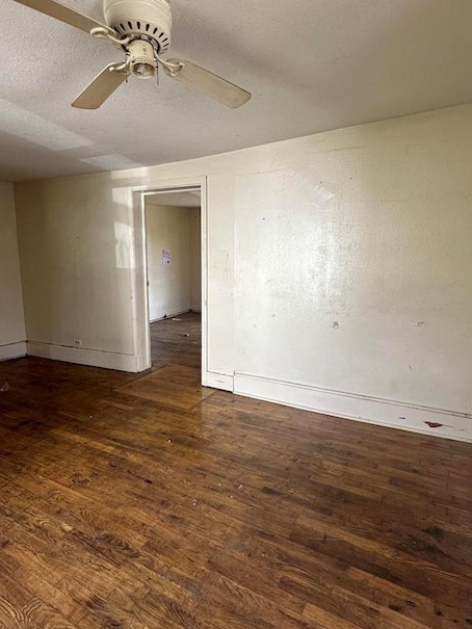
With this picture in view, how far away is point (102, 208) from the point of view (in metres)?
4.03

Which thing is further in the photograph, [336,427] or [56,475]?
[336,427]

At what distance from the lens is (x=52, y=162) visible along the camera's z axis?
355 centimetres

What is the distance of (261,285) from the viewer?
3.17 metres

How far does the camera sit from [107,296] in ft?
13.8

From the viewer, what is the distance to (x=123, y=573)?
153 cm

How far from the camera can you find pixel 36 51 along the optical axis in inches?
61.7

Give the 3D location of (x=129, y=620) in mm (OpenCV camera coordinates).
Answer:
(-413, 1188, 1342)

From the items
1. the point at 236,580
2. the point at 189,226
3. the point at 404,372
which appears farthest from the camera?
the point at 189,226

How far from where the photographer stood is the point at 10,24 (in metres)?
1.38

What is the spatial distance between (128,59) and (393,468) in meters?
2.64

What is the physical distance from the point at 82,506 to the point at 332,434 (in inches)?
70.5

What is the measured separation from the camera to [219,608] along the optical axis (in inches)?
54.1

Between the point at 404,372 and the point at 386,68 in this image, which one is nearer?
the point at 386,68

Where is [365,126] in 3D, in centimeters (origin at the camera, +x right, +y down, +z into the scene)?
(99, -143, 252)

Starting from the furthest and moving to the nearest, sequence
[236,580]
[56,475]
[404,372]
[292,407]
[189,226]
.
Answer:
[189,226] > [292,407] > [404,372] > [56,475] > [236,580]

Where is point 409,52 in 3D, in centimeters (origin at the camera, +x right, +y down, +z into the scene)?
(82, -124, 156)

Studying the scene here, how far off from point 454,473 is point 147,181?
3.75 meters

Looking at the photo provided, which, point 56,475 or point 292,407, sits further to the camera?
point 292,407

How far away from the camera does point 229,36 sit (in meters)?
1.46

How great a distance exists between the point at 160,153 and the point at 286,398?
8.51 feet

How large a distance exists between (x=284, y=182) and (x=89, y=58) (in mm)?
1717

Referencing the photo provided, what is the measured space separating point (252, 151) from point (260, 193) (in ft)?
1.30
